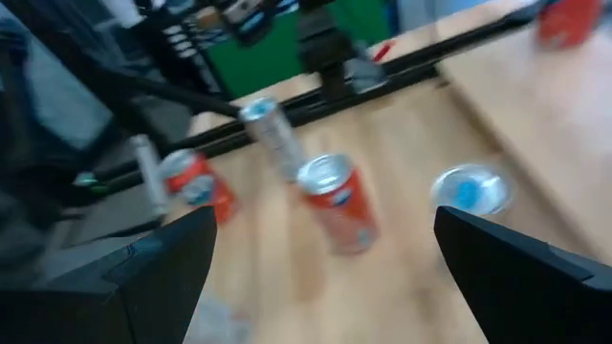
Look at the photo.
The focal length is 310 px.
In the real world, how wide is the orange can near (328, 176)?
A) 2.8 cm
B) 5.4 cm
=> B) 5.4 cm
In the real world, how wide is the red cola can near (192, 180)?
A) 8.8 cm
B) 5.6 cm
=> B) 5.6 cm
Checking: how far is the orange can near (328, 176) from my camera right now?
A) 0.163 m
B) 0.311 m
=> B) 0.311 m
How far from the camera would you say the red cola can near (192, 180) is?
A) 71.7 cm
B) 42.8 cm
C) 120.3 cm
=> B) 42.8 cm
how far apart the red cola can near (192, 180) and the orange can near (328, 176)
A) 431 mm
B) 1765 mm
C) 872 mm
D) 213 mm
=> D) 213 mm
